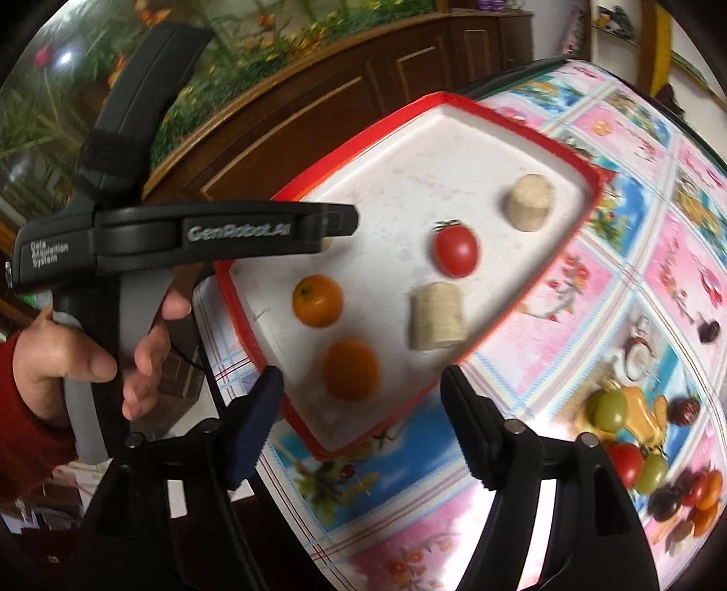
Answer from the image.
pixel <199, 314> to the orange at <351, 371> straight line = 16.1 centimetres.
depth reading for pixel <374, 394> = 16.4 centimetres.
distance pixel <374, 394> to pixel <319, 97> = 92.3 centimetres.
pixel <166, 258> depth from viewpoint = 6.1 centimetres.
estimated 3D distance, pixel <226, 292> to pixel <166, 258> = 15.4 centimetres.
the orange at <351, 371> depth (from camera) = 14.7 centimetres.
